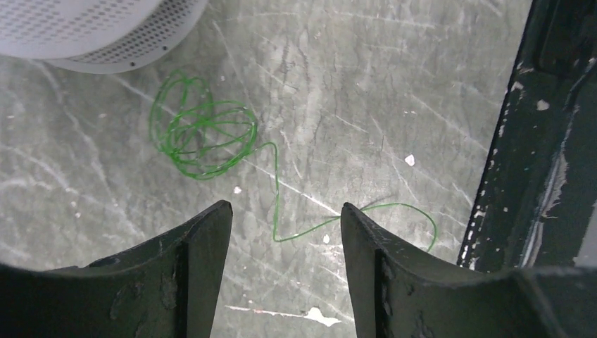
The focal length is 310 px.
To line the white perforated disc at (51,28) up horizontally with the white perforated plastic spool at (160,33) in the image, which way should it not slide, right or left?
Left.
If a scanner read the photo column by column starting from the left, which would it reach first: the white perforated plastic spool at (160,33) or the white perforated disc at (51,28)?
The white perforated disc.
